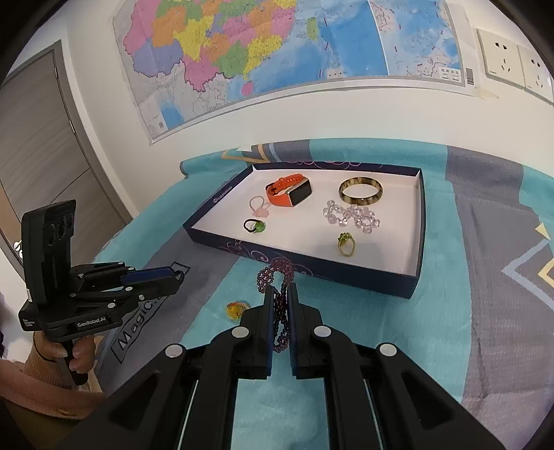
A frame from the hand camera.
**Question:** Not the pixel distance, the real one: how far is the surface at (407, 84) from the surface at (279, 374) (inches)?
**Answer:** 16.1 in

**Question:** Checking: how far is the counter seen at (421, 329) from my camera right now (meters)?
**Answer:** 0.128 m

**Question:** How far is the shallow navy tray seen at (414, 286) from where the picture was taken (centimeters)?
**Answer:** 13.7 cm

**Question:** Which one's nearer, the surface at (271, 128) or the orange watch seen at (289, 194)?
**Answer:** The orange watch seen at (289, 194)

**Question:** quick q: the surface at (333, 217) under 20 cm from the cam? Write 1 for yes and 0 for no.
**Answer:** 0

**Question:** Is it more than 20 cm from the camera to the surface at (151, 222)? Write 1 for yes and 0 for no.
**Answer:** 1

